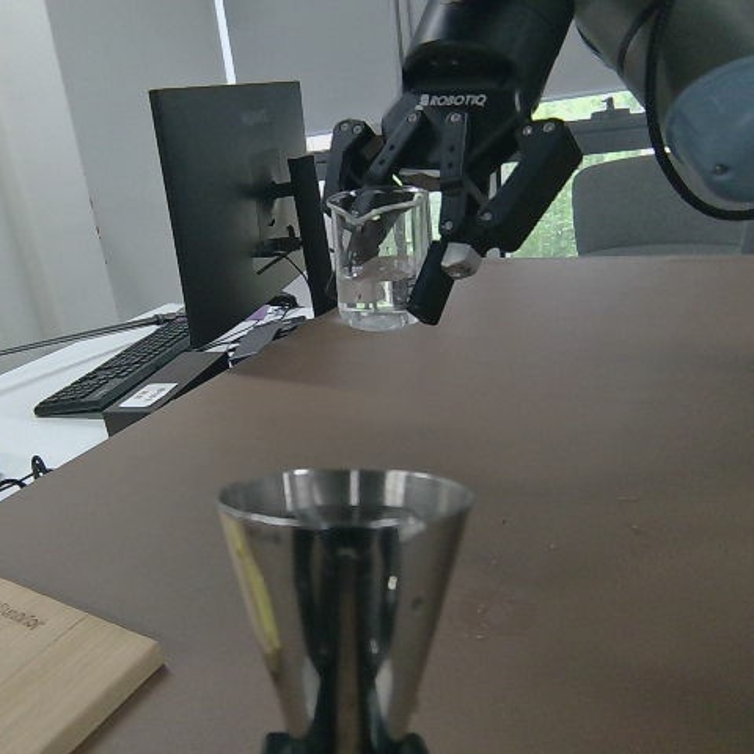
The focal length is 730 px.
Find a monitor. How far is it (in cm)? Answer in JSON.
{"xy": [231, 140], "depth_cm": 101.8}
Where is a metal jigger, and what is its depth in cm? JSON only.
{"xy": [343, 553], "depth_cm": 11.2}
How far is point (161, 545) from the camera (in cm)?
56.9
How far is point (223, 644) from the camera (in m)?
0.450
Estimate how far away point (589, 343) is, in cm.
83.7
